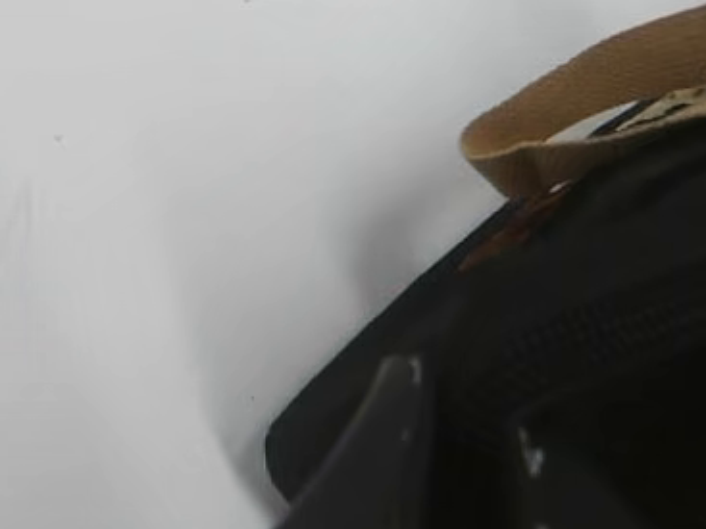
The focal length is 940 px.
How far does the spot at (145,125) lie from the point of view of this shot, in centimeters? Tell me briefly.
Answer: Close to 34.2 cm.
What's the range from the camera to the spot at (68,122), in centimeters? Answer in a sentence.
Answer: The camera is 33.4 cm from the spot at (68,122).
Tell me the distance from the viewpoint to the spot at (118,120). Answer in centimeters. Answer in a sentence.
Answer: I'd say 34.0 cm.
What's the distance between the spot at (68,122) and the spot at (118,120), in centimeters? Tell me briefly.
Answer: Just about 1.6 cm.
